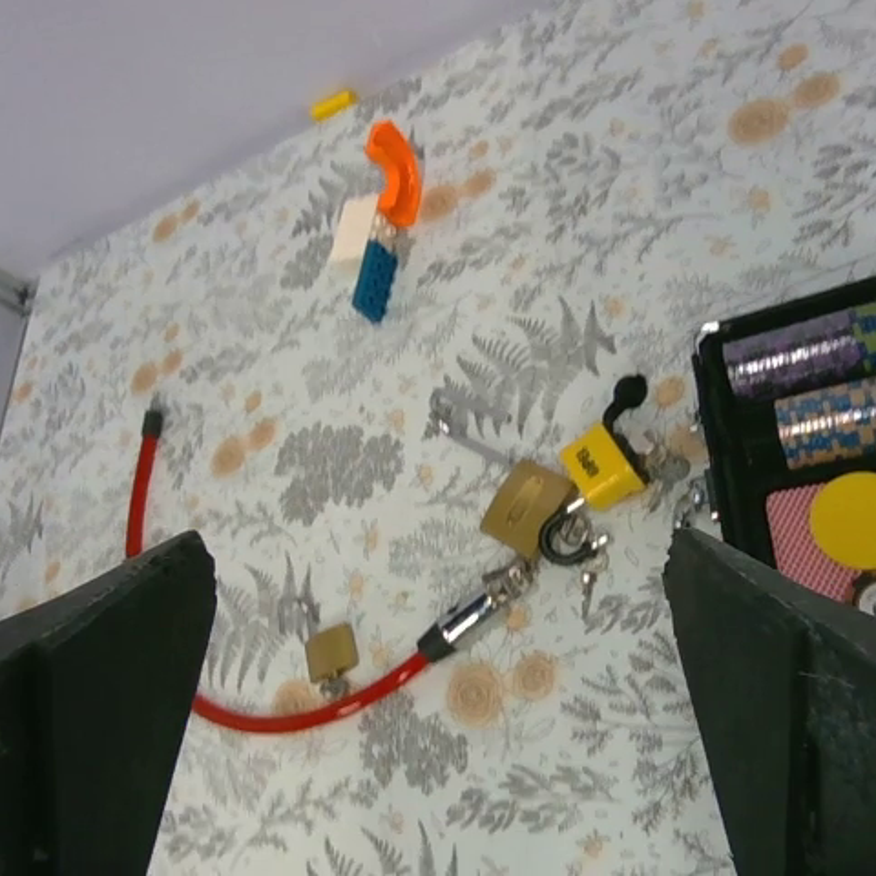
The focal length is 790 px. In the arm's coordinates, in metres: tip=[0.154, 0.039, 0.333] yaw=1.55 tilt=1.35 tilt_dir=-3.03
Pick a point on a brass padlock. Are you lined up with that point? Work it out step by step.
Brass padlock: pixel (535, 491)
Going straight down, the gripper lands at: (771, 714)
Offset right in the image ≈ -0.120 m
Offset up in the image ≈ 0.144 m
Image right, in the arm's axes = (cos(yaw), sin(yaw)) = (cos(1.55), sin(1.55)) = (0.021, 1.000)
Image up, in the arm's axes = (-sin(yaw), cos(yaw)) = (-1.000, 0.021)
Move = offset right · image right + offset up · image up = -0.120 · (0.021, 1.000) + 0.144 · (-1.000, 0.021) = (-0.147, -0.117) m
Goal = tip + move = (0.154, 0.039) + (-0.147, -0.117) = (0.007, -0.078) m
Distance to move = √((-0.147)² + (-0.117)²) = 0.188 m
Lined up (within 0.02 m)? 0.188 ≥ 0.02, so no
